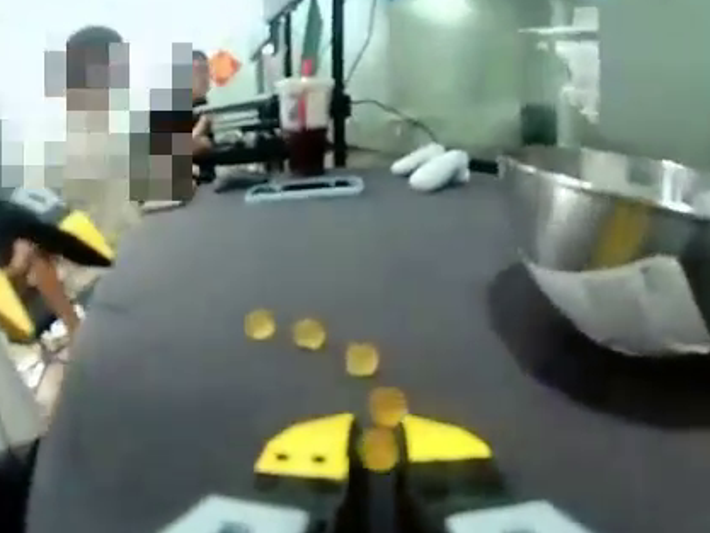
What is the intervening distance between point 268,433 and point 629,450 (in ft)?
0.459

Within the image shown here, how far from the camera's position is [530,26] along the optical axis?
1.763 feet

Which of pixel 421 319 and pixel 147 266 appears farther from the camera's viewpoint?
pixel 147 266

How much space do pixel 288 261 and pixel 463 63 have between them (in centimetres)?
75.6

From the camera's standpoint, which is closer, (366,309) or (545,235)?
(545,235)

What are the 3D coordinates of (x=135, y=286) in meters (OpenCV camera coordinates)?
(-0.173, 0.017, 0.244)

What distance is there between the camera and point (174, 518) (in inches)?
3.34

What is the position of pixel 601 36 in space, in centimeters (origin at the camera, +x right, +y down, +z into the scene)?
(41.4, -39.1, 40.6)

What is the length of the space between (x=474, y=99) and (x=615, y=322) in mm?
809

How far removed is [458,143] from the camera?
2.834 ft

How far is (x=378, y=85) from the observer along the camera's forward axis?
115.1 centimetres

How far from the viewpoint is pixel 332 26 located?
77.8cm

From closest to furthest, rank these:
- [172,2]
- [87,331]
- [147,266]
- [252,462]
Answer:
[252,462] → [87,331] → [147,266] → [172,2]

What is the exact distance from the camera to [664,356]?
9.6 cm

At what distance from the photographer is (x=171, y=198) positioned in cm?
54.1

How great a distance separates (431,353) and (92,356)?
0.623 feet

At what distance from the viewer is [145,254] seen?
0.311 metres

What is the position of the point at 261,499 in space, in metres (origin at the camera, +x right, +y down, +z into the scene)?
(-0.020, 0.048, 0.061)

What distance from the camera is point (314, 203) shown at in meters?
0.448

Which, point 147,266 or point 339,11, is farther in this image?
point 339,11

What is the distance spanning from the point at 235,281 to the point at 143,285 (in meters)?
0.081

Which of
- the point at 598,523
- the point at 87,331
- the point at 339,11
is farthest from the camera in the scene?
the point at 339,11

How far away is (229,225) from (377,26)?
3.452 feet
